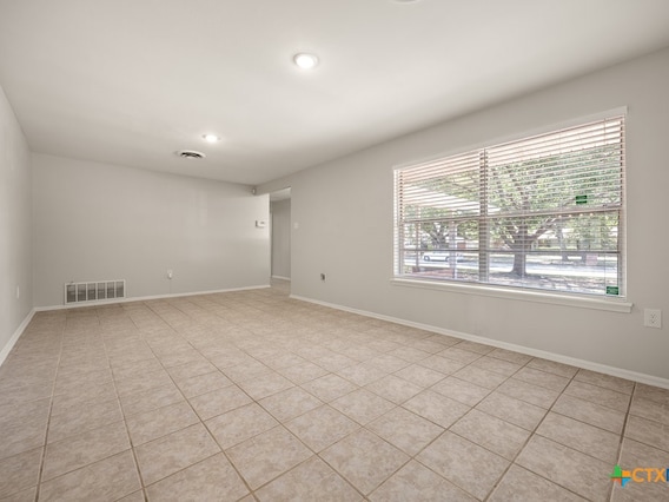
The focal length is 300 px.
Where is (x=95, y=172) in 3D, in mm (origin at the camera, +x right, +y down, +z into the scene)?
(-4120, -1351, 5246)

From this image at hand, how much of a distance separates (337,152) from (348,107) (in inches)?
60.5

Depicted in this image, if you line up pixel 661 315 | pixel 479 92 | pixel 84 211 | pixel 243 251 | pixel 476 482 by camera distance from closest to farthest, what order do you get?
pixel 476 482 → pixel 661 315 → pixel 479 92 → pixel 84 211 → pixel 243 251

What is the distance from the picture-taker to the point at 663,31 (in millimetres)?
2014

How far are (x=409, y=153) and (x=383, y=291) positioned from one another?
6.18 feet

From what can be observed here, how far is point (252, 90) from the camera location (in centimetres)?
281

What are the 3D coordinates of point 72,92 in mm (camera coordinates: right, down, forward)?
(-2460, -1486, 2854)

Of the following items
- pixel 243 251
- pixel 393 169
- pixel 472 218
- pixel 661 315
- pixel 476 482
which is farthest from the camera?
pixel 243 251

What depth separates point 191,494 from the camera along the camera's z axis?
1.28m

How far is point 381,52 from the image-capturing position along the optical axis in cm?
225

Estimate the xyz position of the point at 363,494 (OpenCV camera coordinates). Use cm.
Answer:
(12, 104, 128)

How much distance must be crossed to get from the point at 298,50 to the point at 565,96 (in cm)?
235

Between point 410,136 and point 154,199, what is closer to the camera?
point 410,136

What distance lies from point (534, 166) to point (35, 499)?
399 centimetres

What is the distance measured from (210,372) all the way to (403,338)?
199 centimetres

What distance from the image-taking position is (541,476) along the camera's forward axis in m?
1.37

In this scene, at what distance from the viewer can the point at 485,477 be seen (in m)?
1.37

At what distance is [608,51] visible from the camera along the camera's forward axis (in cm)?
221

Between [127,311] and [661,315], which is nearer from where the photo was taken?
[661,315]

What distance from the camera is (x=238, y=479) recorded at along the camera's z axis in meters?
1.37

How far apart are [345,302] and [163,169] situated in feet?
13.8

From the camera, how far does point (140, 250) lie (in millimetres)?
5691

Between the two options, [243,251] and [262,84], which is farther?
[243,251]
